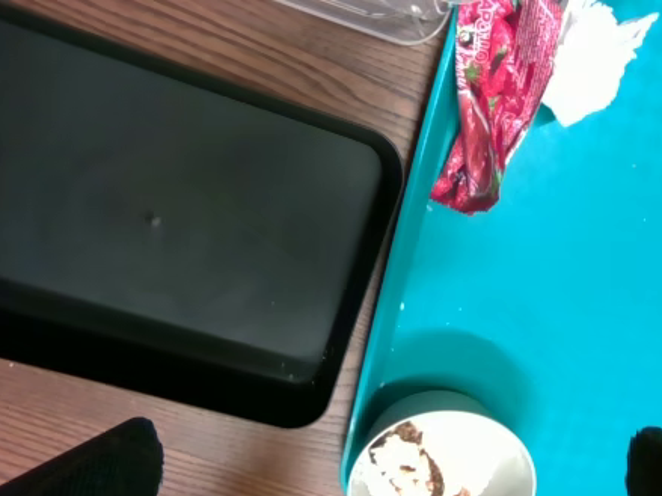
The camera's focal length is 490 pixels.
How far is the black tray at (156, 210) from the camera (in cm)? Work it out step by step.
Physical size ≈ 19.4 cm
Edges: (88, 377), (167, 62)
Size in the image = sqrt((167 - 88)^2 + (377 - 62)^2) = 325 px
Depth = focal length * physical size / size in the image = 490 * 19.4 / 325 = 29.2 cm
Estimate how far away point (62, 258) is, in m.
0.301
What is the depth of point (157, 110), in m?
0.279
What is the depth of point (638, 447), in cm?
9.3
